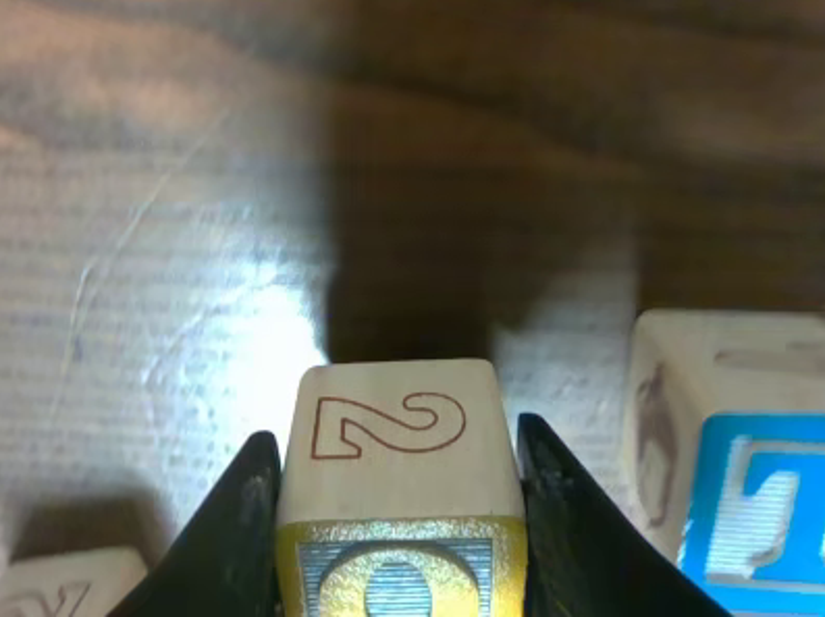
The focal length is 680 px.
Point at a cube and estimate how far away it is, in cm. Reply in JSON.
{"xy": [402, 505], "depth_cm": 7.8}
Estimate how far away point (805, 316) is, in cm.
10.6
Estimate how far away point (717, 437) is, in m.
0.08
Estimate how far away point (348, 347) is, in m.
0.12
